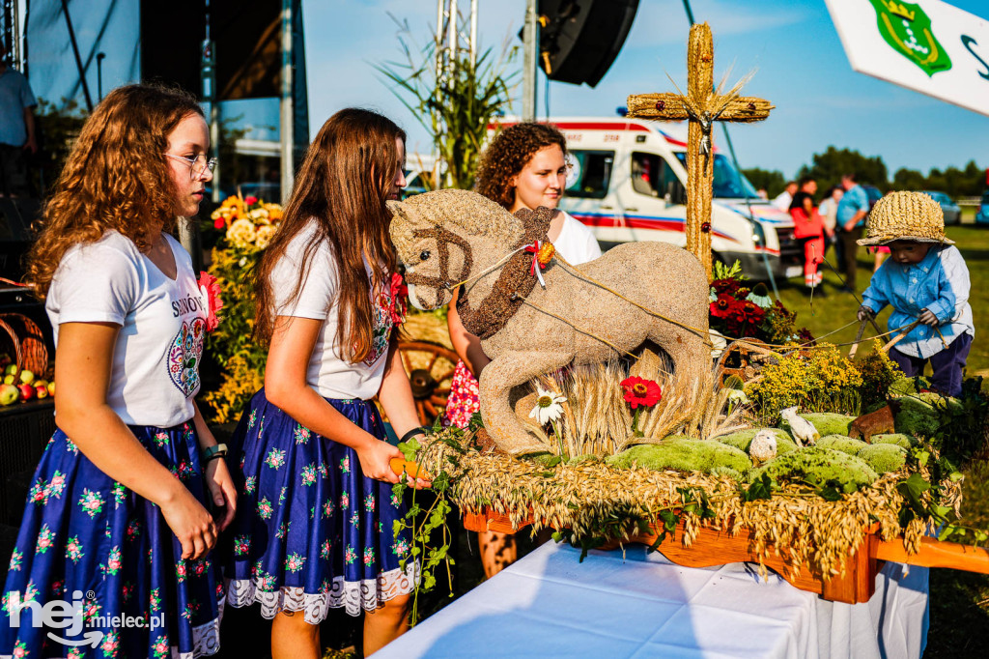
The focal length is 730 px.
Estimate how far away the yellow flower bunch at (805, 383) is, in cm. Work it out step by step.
Edge pixels: (747, 387), (860, 387)
Real size ~ 33.4 cm
Size in the image = 860 - 747 = 113 px
Depth = focal length * real size / size in the image = 730 * 33.4 / 113 = 215.8 cm
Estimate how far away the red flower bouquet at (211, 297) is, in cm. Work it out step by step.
Edge pixels: (202, 270), (214, 331)
Real size ~ 14.7 cm
Size in the image = sqrt((214 - 202)**2 + (331 - 270)**2) = 62 px
Depth = focal length * real size / size in the image = 730 * 14.7 / 62 = 173.1 cm
